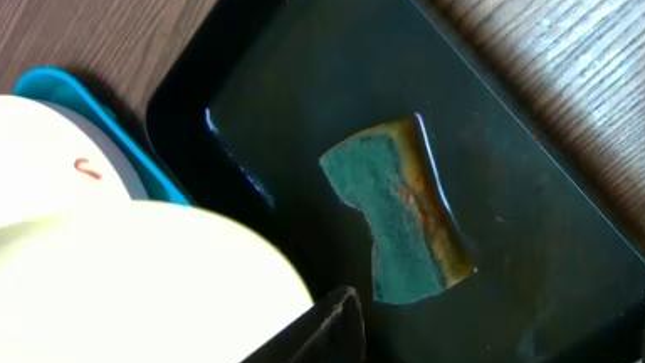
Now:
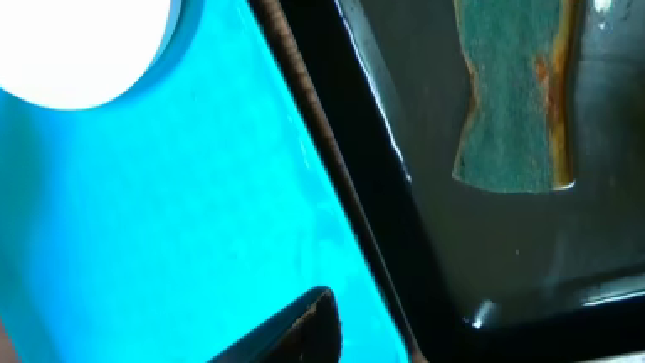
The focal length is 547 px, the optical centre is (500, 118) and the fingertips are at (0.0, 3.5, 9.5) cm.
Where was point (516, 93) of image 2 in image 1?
[389, 220]
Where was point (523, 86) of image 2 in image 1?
[393, 212]
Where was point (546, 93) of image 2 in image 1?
[416, 209]
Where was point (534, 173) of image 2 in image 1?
[431, 278]
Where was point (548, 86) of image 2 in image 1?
[416, 204]
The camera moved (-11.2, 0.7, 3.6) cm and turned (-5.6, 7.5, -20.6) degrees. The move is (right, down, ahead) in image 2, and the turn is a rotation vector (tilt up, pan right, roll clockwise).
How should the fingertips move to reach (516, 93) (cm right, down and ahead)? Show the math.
In image 1: (389, 220)
Lens distortion: small
Without the rotation = (389, 220) rotated by (5.6, -7.5, 20.6) degrees = (294, 110)
Parallax in x = 294 − 516 = -222 px
Pixels from centre = 294 − 500 = -206 px
Depth = (focal length × move right − pixels from centre × move ahead) ÷ parallax = (547 × (-11.2) − (-206) × 3.6) ÷ (-222) = (-6126.4 − (-741.6)) ÷ (-222) = -5384.8 ÷ (-222) = 24.3 cm
Right of the camera = (x − centre x) × depth ÷ focal length = (516 − 500) × 24.3 ÷ 547 = 0.7 cm
Down from the camera = (y − centre y) × depth ÷ focal length = (93 − 118) × 24.3 ÷ 547 = -1.1 cm
Offset = (right, down, depth) − fingertips = (0.7, -1.1, 24.3) − (0.0, 3.5, 9.5) = (0.7, -4.6, 14.8) cm
Between the fingers? no
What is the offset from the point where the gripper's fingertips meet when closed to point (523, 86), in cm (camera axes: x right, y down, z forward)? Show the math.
In image 1: (393, 212)
Lens distortion: small
Without the rotation = (393, 212) rotated by (5.6, -7.5, 20.6) degrees = (301, 104)
Parallax in x = 301 − 523 = -222 px
Pixels from centre = 301 − 500 = -199 px
Depth = (focal length × move right − pixels from centre × move ahead) ÷ parallax = (547 × (-11.2) − (-199) × 3.6) ÷ (-222) = (-6126.4 − (-716.4)) ÷ (-222) = -5410 ÷ (-222) = 24.4 cm
Right of the camera = (x − centre x) × depth ÷ focal length = (523 − 500) × 24.4 ÷ 547 = 1.0 cm
Down from the camera = (y − centre y) × depth ÷ focal length = (86 − 118) × 24.4 ÷ 547 = -1.4 cm
Offset = (right, down, depth) − fingertips = (1.0, -1.4, 24.4) − (0.0, 3.5, 9.5) = (1.0, -4.9, 14.9) cm
Between the fingers? no
